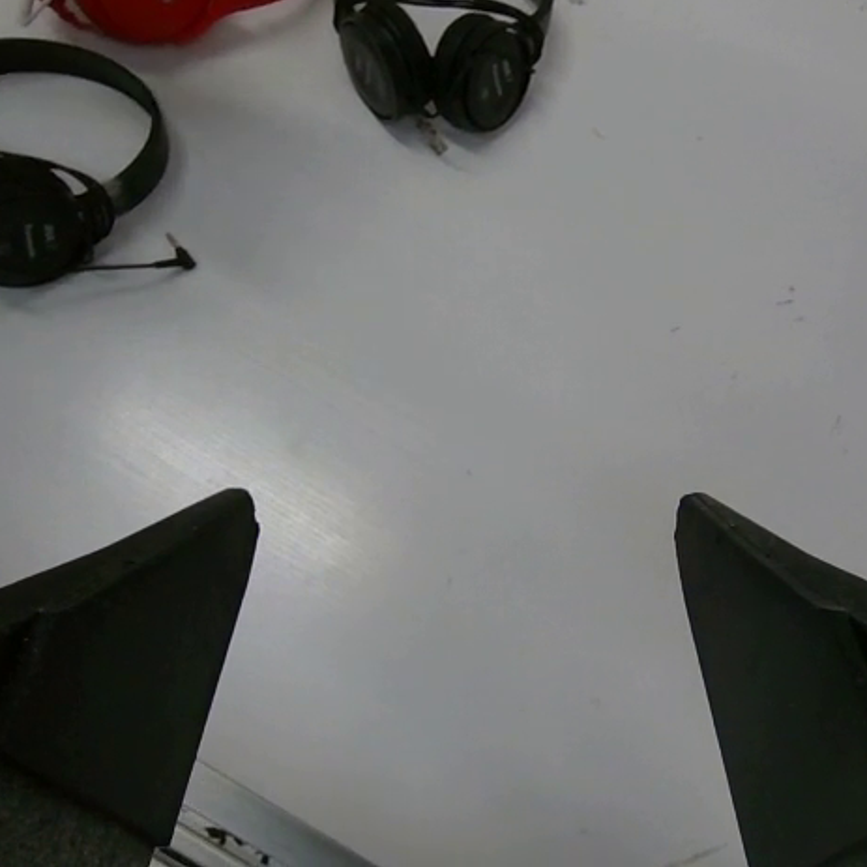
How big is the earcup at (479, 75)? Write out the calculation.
Real span ≈ 6.7 cm
Edges: (466, 130), (494, 19)
Apparent span = √((494 - 466)² + (130 - 19)²) = 114 px
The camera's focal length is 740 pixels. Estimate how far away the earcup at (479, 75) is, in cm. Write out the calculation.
Depth = focal length · real span / apparent span = 740 · 6.7 / 114 = 43.5 cm
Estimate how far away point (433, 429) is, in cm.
42.5
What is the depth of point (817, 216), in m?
0.504
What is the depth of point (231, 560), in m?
0.137
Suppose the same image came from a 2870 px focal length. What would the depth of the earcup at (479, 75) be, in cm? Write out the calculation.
Depth = focal length · real span / apparent span = 2870 · 6.7 / 114 = 168.7 cm
